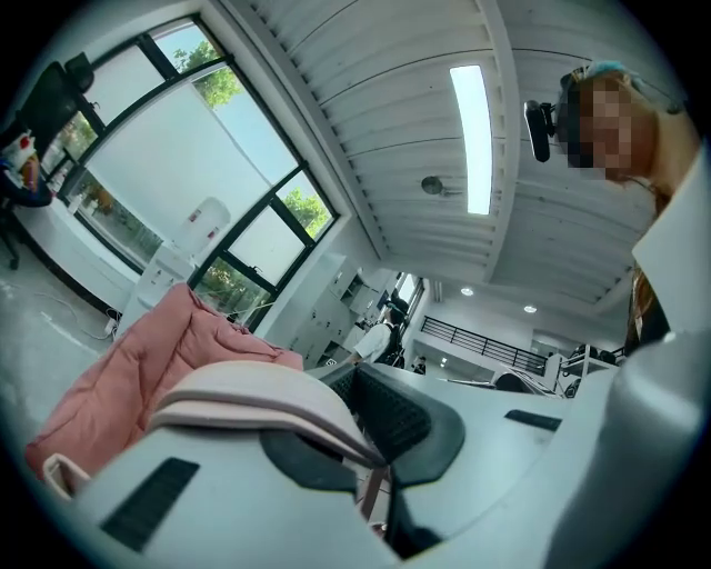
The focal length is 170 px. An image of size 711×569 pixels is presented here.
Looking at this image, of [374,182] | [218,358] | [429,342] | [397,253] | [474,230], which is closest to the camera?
[218,358]

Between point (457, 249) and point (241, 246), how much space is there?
9.720ft

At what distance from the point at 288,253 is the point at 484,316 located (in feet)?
15.908

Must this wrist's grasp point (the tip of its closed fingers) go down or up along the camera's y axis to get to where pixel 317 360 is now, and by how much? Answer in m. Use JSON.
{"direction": "down", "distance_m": 0.981}

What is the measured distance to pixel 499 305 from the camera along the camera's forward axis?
366.7 cm

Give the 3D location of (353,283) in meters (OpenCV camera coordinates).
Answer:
(0.009, 0.027, 2.402)

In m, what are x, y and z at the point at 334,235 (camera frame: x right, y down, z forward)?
(-0.268, -0.694, 2.426)

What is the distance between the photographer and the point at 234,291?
1844 millimetres

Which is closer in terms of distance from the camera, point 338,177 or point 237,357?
point 237,357

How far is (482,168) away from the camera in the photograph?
969mm

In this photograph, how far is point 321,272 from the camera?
2.074 m

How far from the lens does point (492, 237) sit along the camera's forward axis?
178.8cm

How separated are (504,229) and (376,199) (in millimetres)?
1764

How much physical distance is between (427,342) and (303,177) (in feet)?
15.609

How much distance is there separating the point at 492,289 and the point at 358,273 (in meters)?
2.115

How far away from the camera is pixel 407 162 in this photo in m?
1.645

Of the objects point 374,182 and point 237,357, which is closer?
point 237,357

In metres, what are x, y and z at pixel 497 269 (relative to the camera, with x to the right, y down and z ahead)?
(2.215, -0.193, 2.133)

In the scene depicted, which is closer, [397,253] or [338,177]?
[338,177]

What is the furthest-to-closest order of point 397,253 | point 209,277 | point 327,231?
point 397,253 → point 327,231 → point 209,277

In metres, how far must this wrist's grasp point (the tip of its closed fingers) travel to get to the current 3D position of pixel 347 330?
2.389

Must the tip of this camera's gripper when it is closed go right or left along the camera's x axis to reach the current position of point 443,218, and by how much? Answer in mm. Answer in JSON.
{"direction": "right", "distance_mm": 1209}

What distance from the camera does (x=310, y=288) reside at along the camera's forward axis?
6.554 feet

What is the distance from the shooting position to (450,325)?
13.872ft

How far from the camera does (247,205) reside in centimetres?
162.0

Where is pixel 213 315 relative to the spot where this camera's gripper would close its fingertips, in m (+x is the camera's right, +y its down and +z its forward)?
(-0.582, 0.083, 0.464)

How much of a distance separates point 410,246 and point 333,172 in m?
1.769
